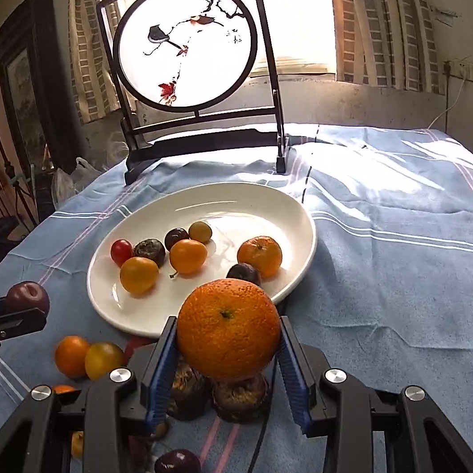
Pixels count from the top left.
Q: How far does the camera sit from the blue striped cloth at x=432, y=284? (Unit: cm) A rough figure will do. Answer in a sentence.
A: The distance between the lens and the blue striped cloth at x=432, y=284 is 22 centimetres.
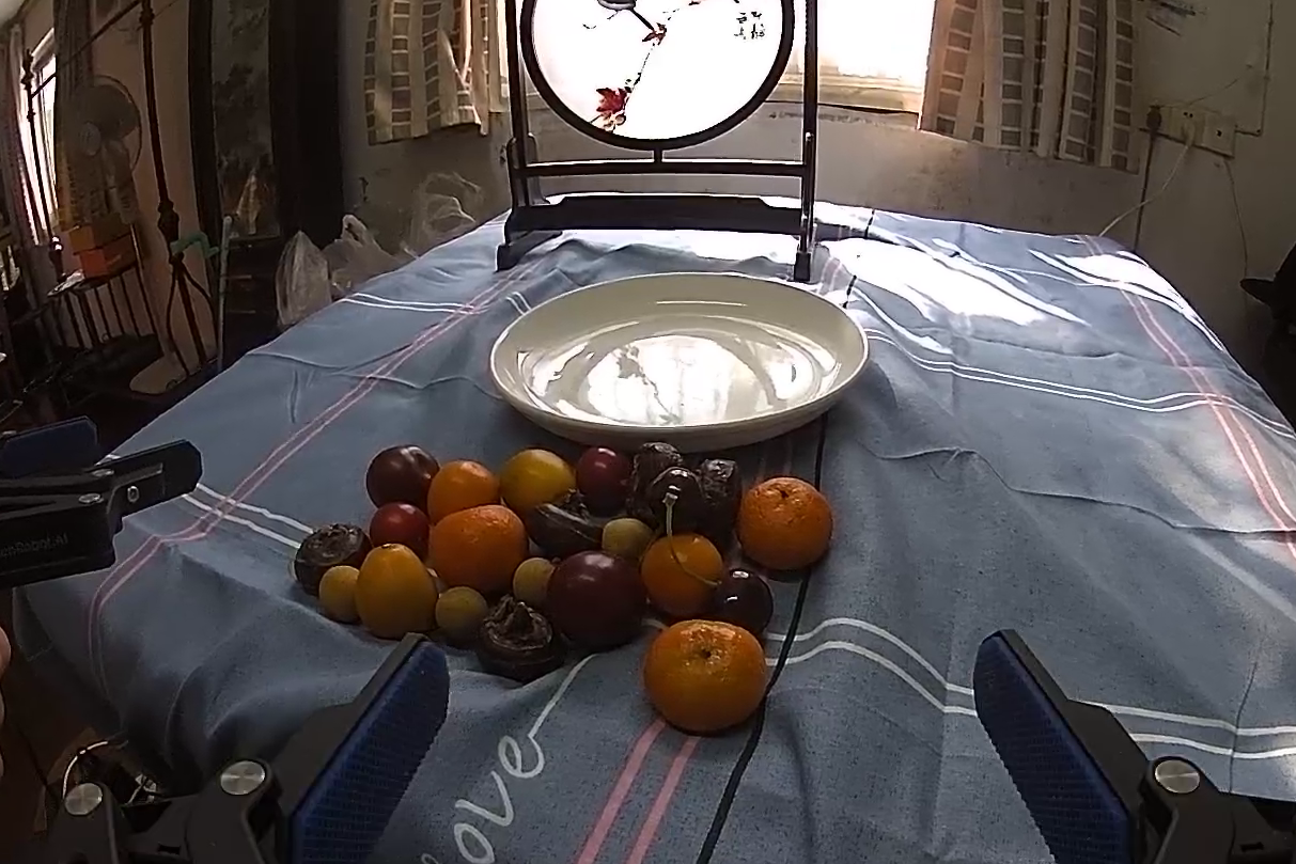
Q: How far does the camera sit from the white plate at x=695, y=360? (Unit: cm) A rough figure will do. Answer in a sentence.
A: The distance between the lens and the white plate at x=695, y=360 is 47 centimetres.
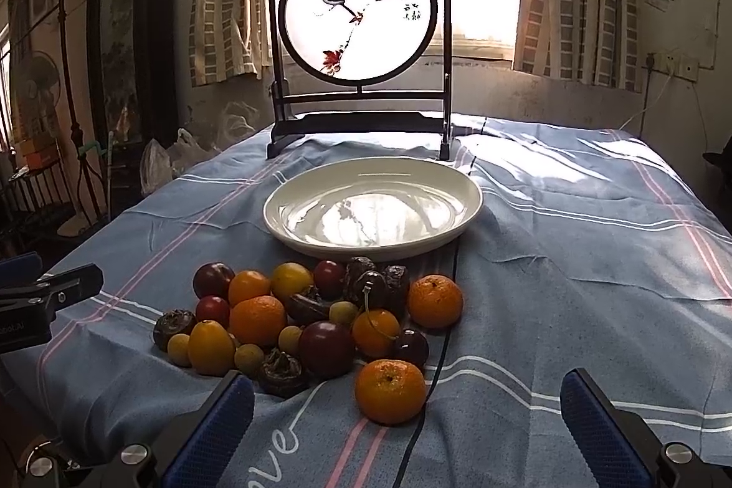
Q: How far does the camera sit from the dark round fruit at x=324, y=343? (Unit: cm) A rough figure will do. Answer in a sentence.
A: The distance between the lens and the dark round fruit at x=324, y=343 is 25 centimetres.
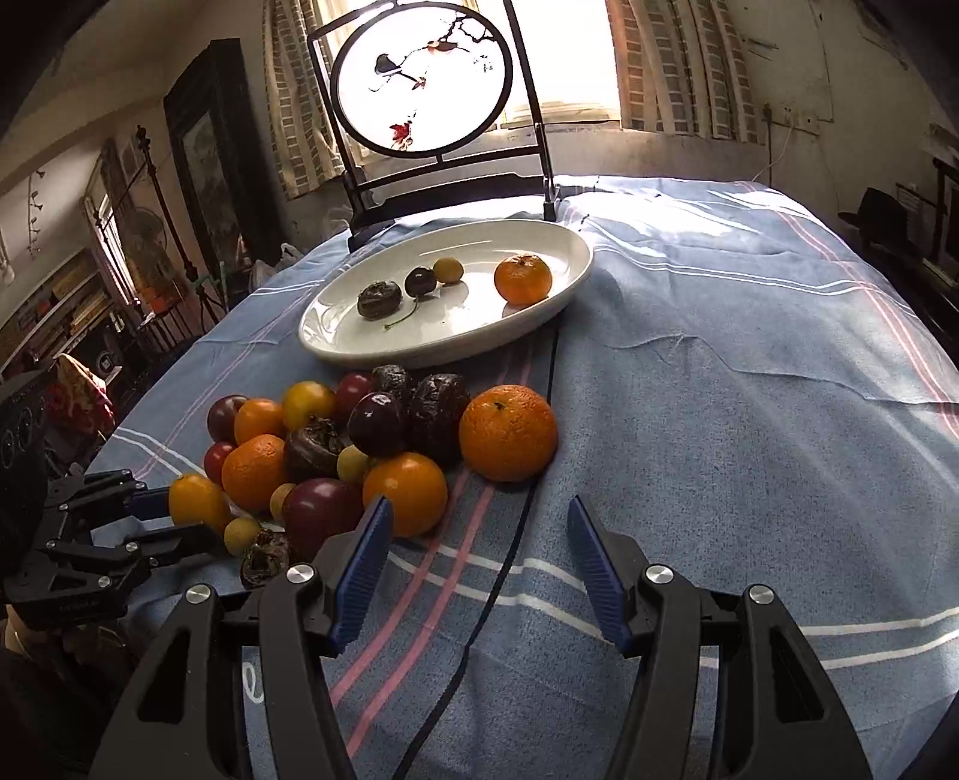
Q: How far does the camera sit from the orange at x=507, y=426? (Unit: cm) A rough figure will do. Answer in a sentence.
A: The distance between the lens and the orange at x=507, y=426 is 15 centimetres.
